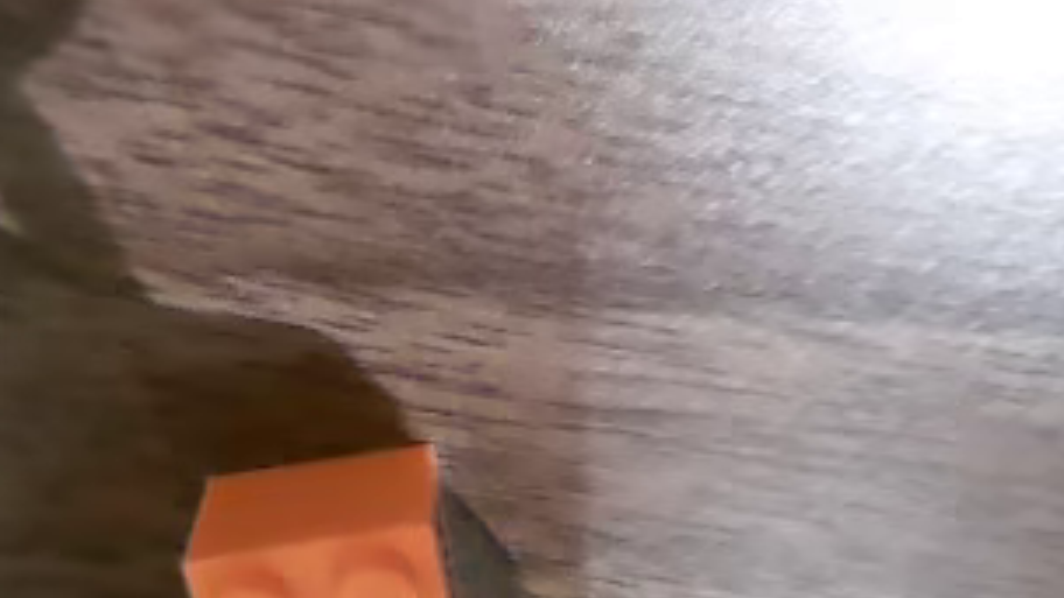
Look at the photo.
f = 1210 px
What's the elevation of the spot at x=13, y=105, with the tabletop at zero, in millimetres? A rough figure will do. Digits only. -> 0
